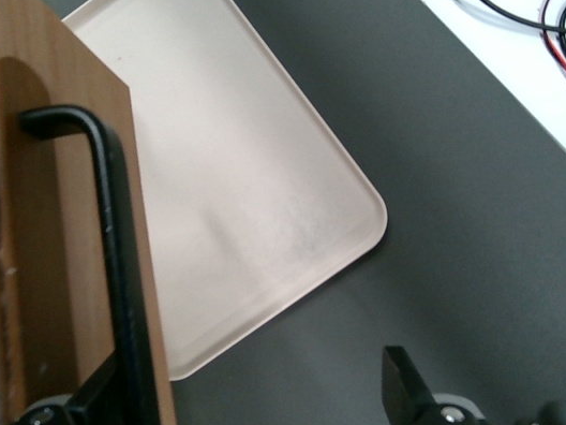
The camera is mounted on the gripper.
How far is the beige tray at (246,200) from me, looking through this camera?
40.7 cm
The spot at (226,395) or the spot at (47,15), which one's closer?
the spot at (47,15)
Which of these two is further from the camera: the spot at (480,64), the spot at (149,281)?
the spot at (480,64)
